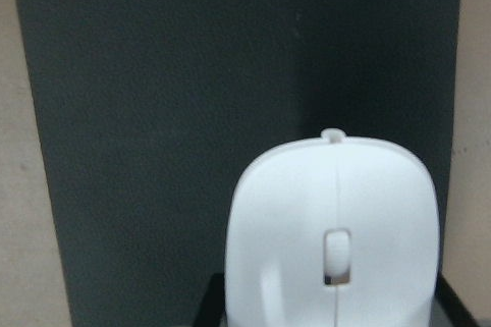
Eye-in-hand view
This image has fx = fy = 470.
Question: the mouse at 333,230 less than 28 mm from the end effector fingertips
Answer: nope

